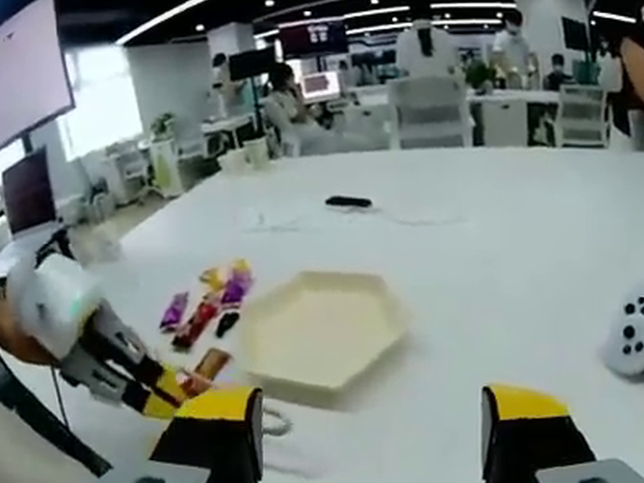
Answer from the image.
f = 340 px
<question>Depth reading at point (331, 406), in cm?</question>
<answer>32.6</answer>
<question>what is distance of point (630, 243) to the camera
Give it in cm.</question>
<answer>42.2</answer>
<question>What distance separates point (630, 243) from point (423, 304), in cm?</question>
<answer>41.3</answer>
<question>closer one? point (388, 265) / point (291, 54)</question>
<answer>point (388, 265)</answer>
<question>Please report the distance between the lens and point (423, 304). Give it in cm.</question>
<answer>43.8</answer>
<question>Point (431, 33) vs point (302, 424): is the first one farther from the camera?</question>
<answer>yes</answer>
